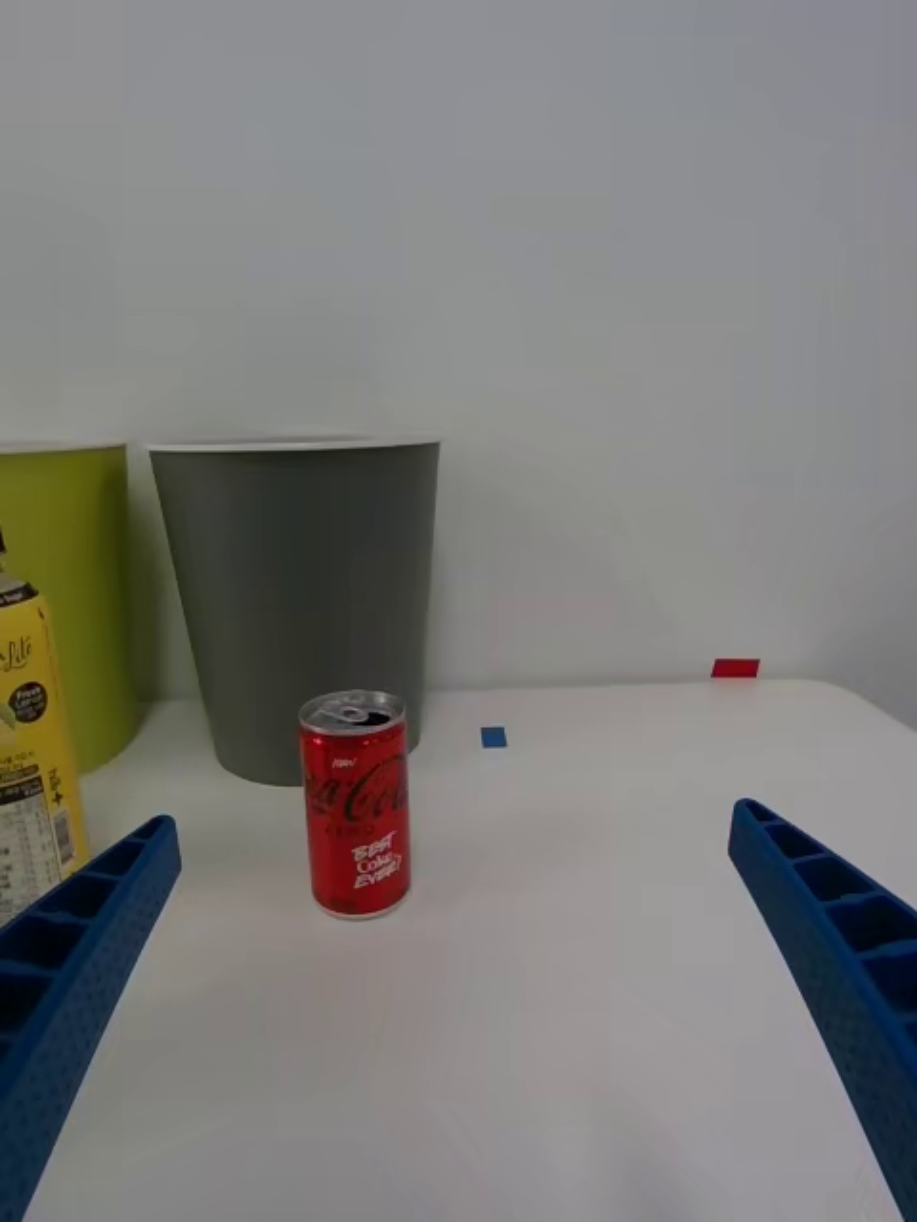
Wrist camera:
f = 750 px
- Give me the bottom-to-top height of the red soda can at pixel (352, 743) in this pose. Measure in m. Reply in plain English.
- The red soda can at pixel (352, 743) stands 0.10m high.
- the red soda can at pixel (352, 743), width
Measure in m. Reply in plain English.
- Width-wise, the red soda can at pixel (352, 743) comes in at 0.05m.
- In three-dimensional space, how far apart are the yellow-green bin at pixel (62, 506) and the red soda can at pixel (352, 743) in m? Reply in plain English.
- In the real scene, the yellow-green bin at pixel (62, 506) and the red soda can at pixel (352, 743) are separated by 0.27m, point to point.
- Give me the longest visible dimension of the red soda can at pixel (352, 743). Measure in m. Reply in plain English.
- From one end to the other, the red soda can at pixel (352, 743) is roughly 0.11m.
